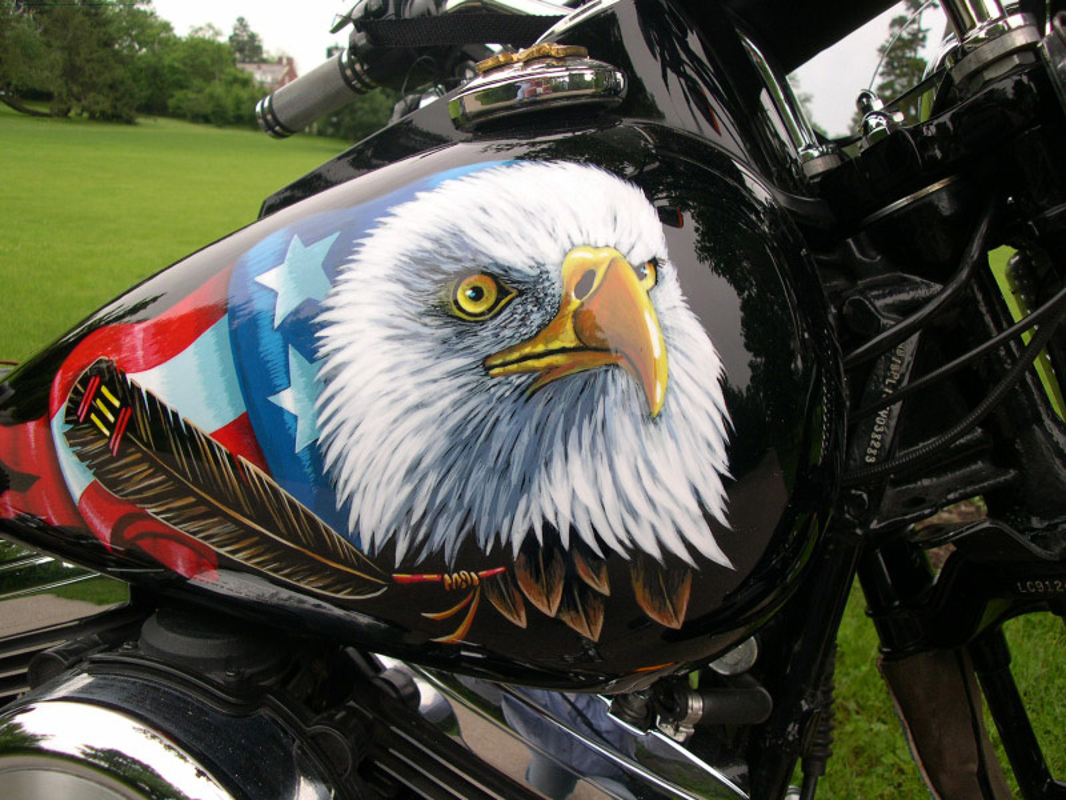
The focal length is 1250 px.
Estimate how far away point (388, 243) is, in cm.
62.3
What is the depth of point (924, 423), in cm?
77.6
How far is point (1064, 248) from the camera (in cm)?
66.3
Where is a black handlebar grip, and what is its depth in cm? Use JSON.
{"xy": [313, 95], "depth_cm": 104.3}
